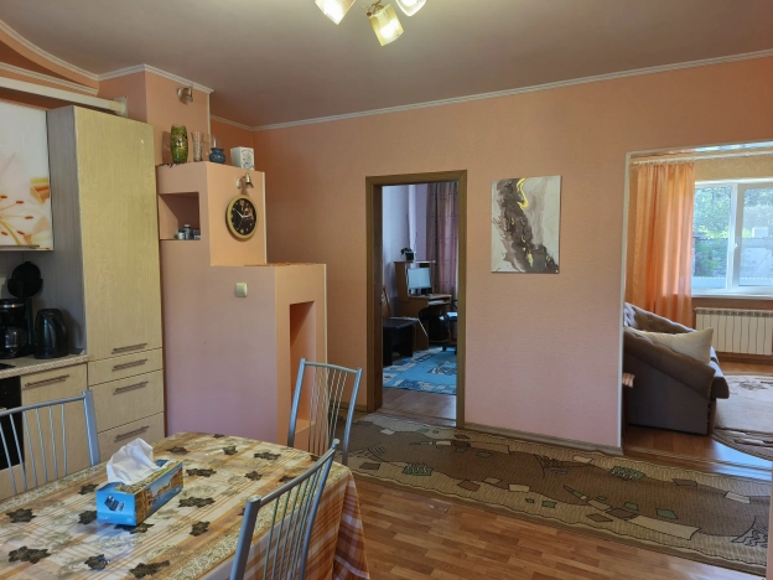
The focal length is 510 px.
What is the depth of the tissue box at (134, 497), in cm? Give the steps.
Edge pixels: (96, 516), (183, 477)
Physical span ≈ 26.8 cm
Apparent span = √((183 − 96)² + (516 − 477)²) = 95 px
Depth = focal length × physical span / apparent span = 510 × 26.8 / 95 = 143.9 cm
